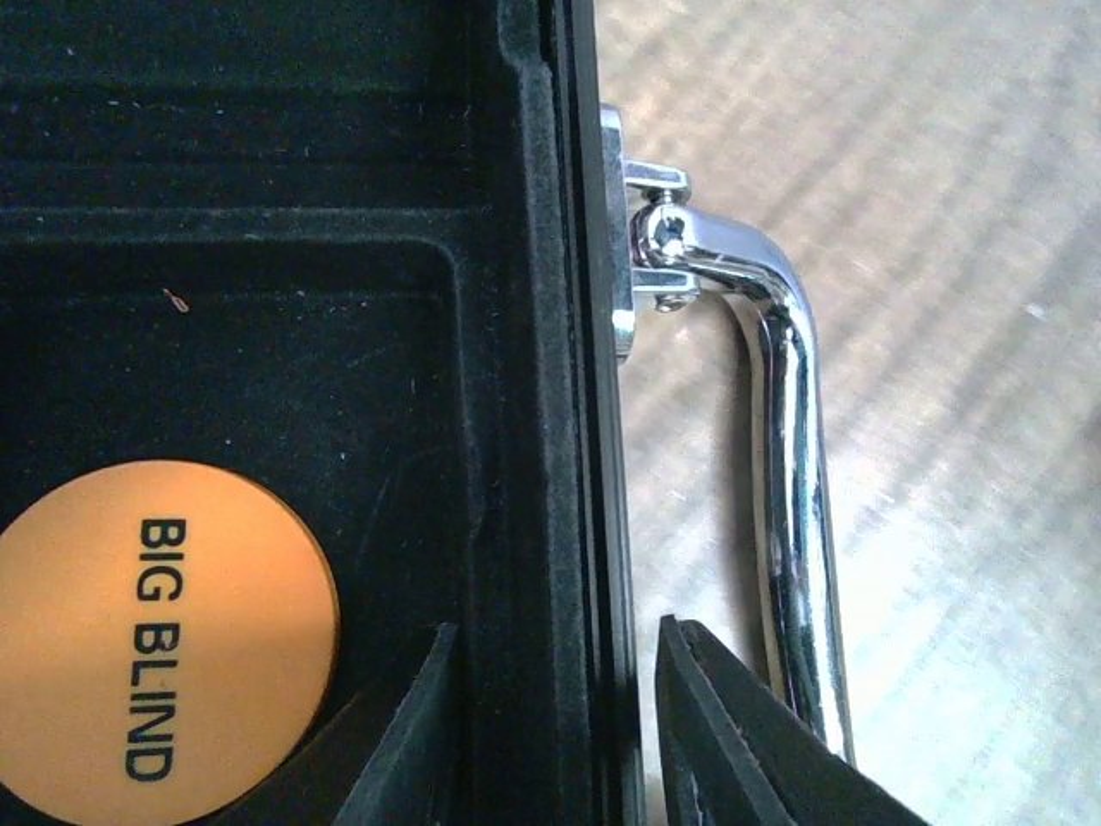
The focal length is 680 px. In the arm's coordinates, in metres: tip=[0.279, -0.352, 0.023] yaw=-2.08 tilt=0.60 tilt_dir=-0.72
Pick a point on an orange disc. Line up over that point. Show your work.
Orange disc: pixel (169, 594)
Spot straight below the gripper: (561, 664)
Offset right in the image ≈ -0.053 m
Offset up in the image ≈ 0.011 m
Image right, in the arm's axes = (cos(yaw), sin(yaw)) = (cos(-2.08), sin(-2.08)) = (-0.487, -0.873)
Image up, in the arm's axes = (-sin(yaw), cos(yaw)) = (0.873, -0.487)
Move = offset right * image right + offset up * image up = -0.053 * (-0.487, -0.873) + 0.011 * (0.873, -0.487) = (0.035, 0.041) m
Goal = tip + move = (0.279, -0.352) + (0.035, 0.041) = (0.314, -0.311) m
Distance to move = sqrt(0.035^2 + 0.041^2) = 0.054 m
Lined up before the move (within 0.02 m)? 0.054 >= 0.02, so no
